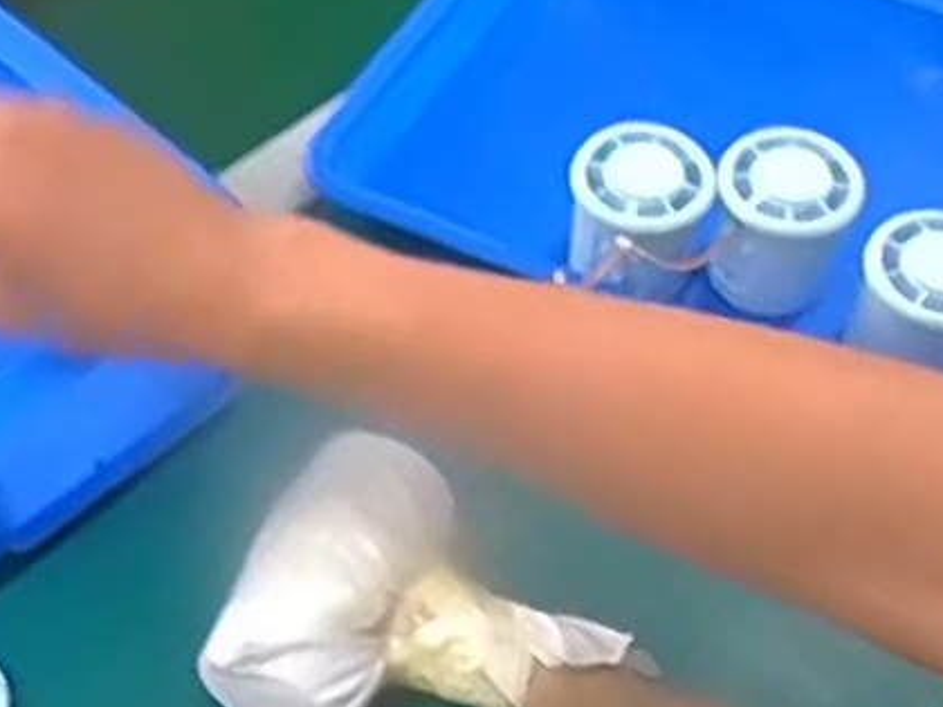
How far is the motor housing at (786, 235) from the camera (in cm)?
57.5
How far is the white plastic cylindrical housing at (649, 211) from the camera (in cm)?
57.4
